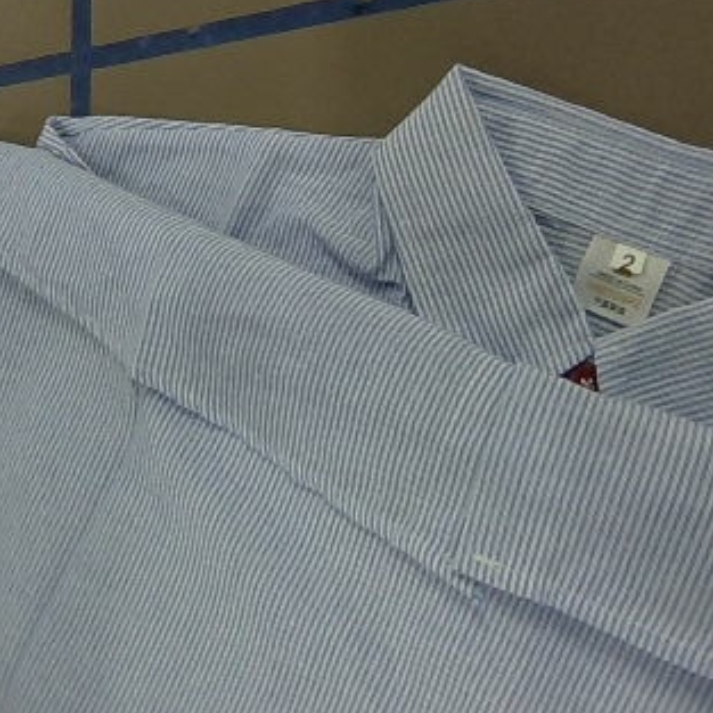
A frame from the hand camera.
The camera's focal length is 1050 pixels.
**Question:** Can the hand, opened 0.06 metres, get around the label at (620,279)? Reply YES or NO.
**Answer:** YES

